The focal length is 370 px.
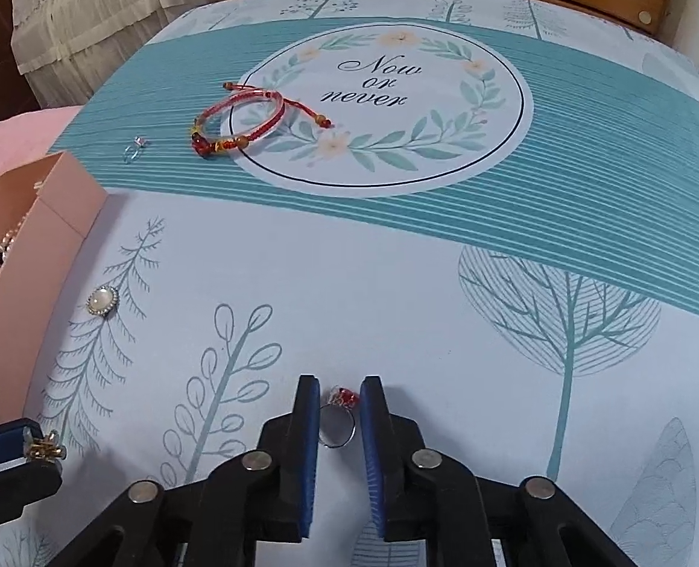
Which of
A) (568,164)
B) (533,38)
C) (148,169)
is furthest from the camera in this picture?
(533,38)

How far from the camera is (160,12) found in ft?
2.691

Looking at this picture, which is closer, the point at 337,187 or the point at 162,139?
the point at 337,187

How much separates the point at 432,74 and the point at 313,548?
27.2 centimetres

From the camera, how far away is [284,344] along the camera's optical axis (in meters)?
0.145

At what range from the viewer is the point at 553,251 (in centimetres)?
14.9

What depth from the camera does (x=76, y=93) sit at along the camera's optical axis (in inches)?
50.48

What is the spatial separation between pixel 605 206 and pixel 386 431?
0.163 meters

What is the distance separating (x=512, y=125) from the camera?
188 millimetres

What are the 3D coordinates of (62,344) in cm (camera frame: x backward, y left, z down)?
(-16.0, 16.3, 3.3)

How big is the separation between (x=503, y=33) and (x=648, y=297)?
251mm

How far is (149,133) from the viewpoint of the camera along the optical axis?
237 mm

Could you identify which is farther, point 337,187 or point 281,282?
point 337,187

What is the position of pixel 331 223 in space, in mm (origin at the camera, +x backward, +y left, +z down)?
(-170, 8, -28)

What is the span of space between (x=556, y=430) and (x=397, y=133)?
0.549 feet

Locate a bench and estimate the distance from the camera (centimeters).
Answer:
(622, 199), 15.7 centimeters

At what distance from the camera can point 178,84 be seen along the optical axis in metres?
0.270

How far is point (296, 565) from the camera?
4.10 inches
